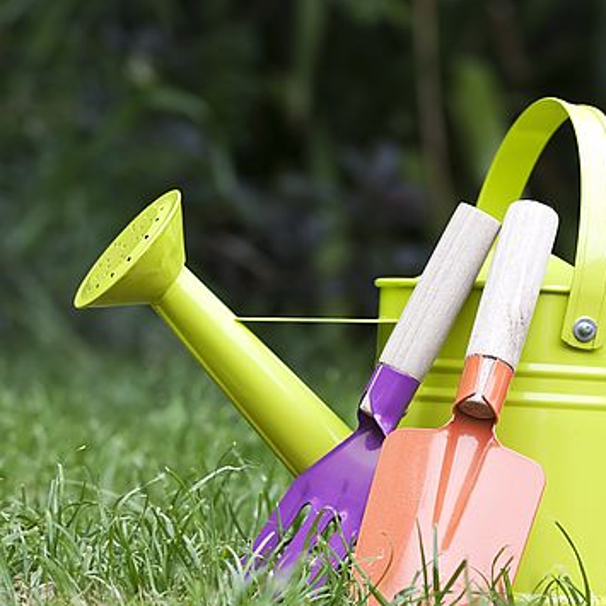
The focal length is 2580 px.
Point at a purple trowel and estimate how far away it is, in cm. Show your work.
Position in the image: (381, 412)
Opposite edges: (279, 579), (483, 214)
Span in the image = sqrt((483 - 279)**2 + (579 - 214)**2) = 418 px
True span ~ 20.3 cm
Distance from the camera = focal length * true span / span in the image = 2580 * 20.3 / 418 = 125.3 cm
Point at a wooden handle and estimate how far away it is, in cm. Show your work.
Position in the image: (441, 292)
Opposite edges: (400, 371), (482, 212)
Span in the image = sqrt((482 - 400)**2 + (371 - 212)**2) = 179 px
True span ~ 8.7 cm
Distance from the camera = focal length * true span / span in the image = 2580 * 8.7 / 179 = 125.4 cm
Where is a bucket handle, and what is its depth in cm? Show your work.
Position in the image: (591, 205)
Opposite edges: (543, 99), (603, 342)
Span in the image = sqrt((603 - 543)**2 + (342 - 99)**2) = 250 px
True span ~ 12.2 cm
Distance from the camera = focal length * true span / span in the image = 2580 * 12.2 / 250 = 125.9 cm
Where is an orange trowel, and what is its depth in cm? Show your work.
Position in the image: (465, 458)
Opposite edges: (420, 588), (543, 205)
Span in the image = sqrt((543 - 420)**2 + (588 - 205)**2) = 402 px
True span ~ 18.9 cm
Distance from the camera = focal length * true span / span in the image = 2580 * 18.9 / 402 = 121.3 cm
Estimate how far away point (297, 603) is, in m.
1.155
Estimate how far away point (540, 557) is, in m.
1.235
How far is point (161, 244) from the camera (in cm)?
127.5
